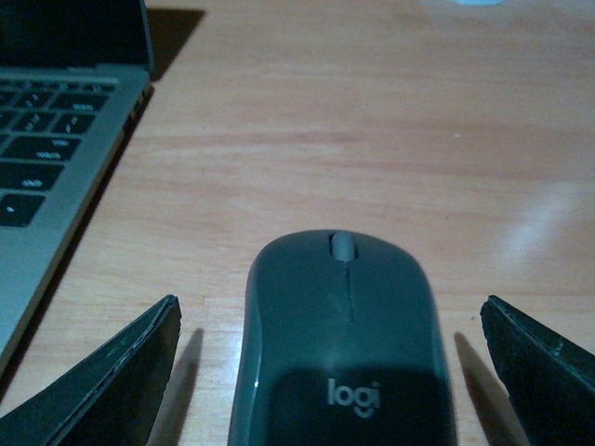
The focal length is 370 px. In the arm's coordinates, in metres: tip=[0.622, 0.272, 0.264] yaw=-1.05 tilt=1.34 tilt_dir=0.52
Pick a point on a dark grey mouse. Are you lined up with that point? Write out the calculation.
Dark grey mouse: pixel (343, 345)
Spot straight below the gripper: (326, 310)
Gap right in the picture: about 0.002 m
Gap up in the picture: about -0.014 m
Picture right, in the arm's axes = (cos(yaw), sin(yaw)) = (cos(-1.05), sin(-1.05)) = (0.498, -0.867)
Picture up, in the arm's axes = (-sin(yaw), cos(yaw)) = (0.867, 0.498)
Move = gap right * picture right + gap up * picture up = 0.002 * (0.498, -0.867) + (-0.014) * (0.867, 0.498) = (-0.011, -0.009) m
Target = tip + move = (0.622, 0.272) + (-0.011, -0.009) = (0.611, 0.263) m
Distance to move = sqrt((-0.011)^2 + (-0.009)^2) = 0.014 m
Lined up (within 0.02 m)? 0.014 < 0.02, so yes
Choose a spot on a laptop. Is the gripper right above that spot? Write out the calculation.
Laptop: pixel (56, 177)
Spot straight below the gripper: (326, 310)
Gap right in the picture: about -0.105 m
Gap up in the picture: about 0.064 m
Picture right, in the arm's axes = (cos(yaw), sin(yaw)) = (cos(-1.05), sin(-1.05)) = (0.498, -0.867)
Picture up, in the arm's axes = (-sin(yaw), cos(yaw)) = (0.867, 0.498)
Move = gap right * picture right + gap up * picture up = -0.105 * (0.498, -0.867) + 0.064 * (0.867, 0.498) = (0.003, 0.123) m
Target = tip + move = (0.622, 0.272) + (0.003, 0.123) = (0.625, 0.395) m
Distance to move = sqrt(0.003^2 + 0.123^2) = 0.123 m
Lined up (within 0.02 m)? 0.123 >= 0.02, so no
